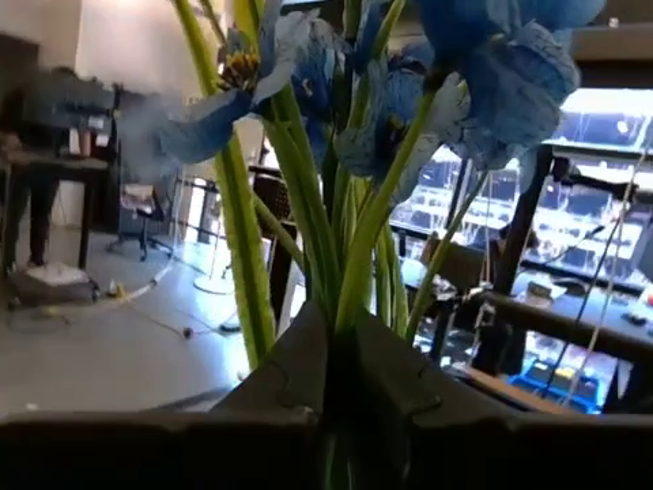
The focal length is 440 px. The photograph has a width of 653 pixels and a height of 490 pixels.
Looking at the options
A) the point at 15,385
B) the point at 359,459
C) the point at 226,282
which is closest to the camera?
the point at 359,459

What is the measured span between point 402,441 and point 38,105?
130.18 inches

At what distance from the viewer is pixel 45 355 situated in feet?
8.16

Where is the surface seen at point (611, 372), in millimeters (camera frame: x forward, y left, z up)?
(1084, -674, -302)

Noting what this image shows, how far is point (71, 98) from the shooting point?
2.76 m

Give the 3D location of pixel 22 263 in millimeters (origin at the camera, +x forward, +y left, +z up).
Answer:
(3358, 2452, -148)

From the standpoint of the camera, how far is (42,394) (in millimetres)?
2150

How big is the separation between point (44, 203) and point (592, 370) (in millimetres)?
3599

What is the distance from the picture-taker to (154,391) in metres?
2.45

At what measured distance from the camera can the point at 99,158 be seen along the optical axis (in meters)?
3.27

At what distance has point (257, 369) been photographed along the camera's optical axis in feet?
0.23

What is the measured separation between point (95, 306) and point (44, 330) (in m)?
0.54

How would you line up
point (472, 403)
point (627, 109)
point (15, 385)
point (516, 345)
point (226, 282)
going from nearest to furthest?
point (472, 403), point (516, 345), point (15, 385), point (627, 109), point (226, 282)

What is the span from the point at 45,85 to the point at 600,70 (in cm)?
340.6

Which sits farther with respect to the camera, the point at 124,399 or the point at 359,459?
the point at 124,399

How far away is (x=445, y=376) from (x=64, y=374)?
111.23 inches

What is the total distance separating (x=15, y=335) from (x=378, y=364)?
128.08 inches

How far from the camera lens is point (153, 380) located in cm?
255.4

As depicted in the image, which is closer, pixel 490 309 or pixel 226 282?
pixel 490 309

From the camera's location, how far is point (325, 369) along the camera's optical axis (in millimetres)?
73

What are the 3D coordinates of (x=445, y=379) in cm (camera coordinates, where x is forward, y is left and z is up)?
(6.9, -1.8, -2.1)

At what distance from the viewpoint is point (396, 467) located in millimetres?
66

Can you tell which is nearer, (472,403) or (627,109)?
(472,403)
